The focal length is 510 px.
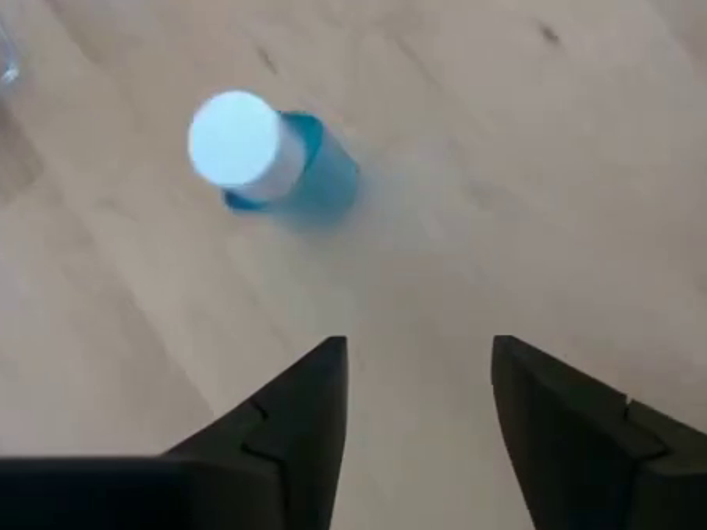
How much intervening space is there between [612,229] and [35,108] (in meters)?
0.252

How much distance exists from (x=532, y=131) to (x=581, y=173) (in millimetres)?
25

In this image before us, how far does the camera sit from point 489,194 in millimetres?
196

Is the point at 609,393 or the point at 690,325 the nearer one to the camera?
the point at 609,393

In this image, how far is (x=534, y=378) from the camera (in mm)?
81

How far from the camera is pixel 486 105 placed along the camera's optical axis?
0.195m

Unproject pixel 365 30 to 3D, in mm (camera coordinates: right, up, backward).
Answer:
(5, 94, -201)

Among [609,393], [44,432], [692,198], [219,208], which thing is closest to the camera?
[609,393]

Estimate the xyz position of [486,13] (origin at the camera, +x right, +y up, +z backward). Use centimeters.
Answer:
(5.2, 9.8, -19.3)

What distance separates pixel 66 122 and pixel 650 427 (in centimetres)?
24.8

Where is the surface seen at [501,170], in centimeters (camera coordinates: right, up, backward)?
(5.8, 3.7, -19.5)

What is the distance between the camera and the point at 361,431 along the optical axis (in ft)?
0.692

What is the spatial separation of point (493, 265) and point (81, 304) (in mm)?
183

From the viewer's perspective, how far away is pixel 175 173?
219 millimetres

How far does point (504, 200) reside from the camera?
0.640ft

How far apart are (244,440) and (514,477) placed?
172mm

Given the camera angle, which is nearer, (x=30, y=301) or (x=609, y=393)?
(x=609, y=393)

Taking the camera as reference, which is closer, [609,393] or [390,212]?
[609,393]

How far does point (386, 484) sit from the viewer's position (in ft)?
0.690

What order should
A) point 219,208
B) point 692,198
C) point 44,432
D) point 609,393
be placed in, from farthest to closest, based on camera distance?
point 44,432
point 219,208
point 692,198
point 609,393

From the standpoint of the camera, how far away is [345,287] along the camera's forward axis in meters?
0.209

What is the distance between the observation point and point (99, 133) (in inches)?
8.83

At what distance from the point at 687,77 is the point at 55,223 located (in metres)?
0.268
